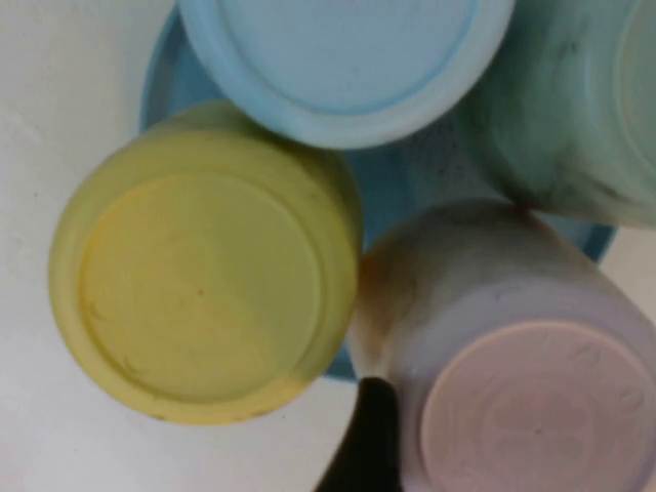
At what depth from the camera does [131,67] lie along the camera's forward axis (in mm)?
255

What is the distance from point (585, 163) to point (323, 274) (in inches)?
2.33

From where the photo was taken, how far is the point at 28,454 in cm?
29.1

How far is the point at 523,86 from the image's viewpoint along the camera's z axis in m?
0.14

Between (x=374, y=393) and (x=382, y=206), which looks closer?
(x=374, y=393)

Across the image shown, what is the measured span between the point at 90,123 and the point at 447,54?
19.0 cm

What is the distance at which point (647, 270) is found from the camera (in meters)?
0.26

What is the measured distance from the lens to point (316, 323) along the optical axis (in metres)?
0.12

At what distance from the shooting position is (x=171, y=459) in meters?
0.29

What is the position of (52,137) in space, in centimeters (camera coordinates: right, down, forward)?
(-11.4, -5.1, 26.2)

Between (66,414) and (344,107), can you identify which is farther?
(66,414)

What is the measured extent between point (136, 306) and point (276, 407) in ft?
0.11

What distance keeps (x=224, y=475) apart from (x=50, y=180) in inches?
5.97

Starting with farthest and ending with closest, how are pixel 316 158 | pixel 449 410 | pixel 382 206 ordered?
pixel 382 206, pixel 316 158, pixel 449 410

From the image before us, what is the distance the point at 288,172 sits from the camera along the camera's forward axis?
0.12 metres

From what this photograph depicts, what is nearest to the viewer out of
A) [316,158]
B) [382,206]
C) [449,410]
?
[449,410]

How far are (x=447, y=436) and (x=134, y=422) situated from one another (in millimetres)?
216

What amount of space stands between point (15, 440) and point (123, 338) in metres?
0.21

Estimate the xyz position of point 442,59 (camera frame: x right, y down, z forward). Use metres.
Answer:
(0.021, -0.037, 0.115)

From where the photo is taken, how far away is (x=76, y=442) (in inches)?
11.34

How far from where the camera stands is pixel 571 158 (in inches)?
5.15

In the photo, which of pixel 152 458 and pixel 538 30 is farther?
pixel 152 458

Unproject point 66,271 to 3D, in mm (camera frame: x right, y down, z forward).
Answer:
(-47, 2, 113)
